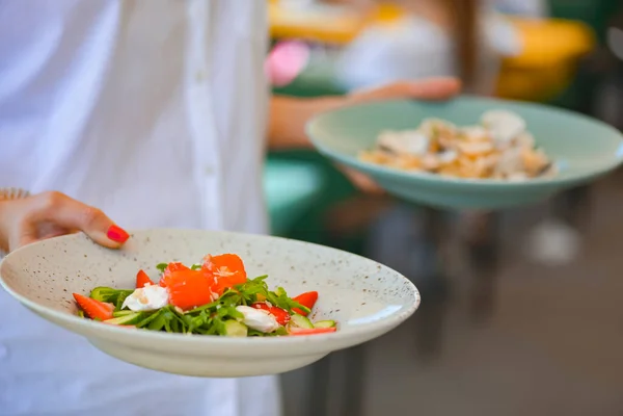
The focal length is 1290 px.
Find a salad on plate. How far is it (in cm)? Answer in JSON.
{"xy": [205, 302], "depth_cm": 82.7}
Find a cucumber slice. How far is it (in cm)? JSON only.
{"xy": [127, 318], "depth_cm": 81.0}
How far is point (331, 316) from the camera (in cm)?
84.2
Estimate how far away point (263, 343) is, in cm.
74.3
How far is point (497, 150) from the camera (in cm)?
122.0
